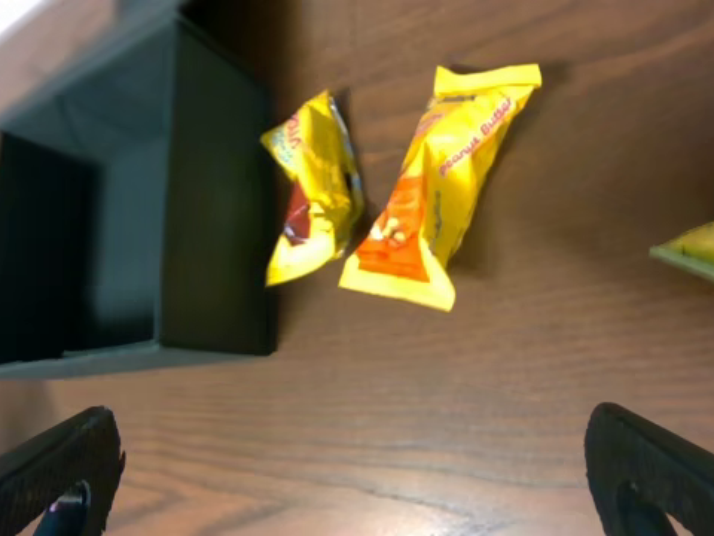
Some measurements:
Between pixel x=493, y=88 and pixel x=265, y=486, the one that comes first in depth is pixel x=493, y=88.
From the viewpoint, pixel x=500, y=277 is farther than pixel x=51, y=474 by approximately 151 millimetres.
The z-distance from the camera to pixel x=493, y=183 is 236 millimetres.
Pixel x=522, y=27 is at a depth of 246 millimetres.
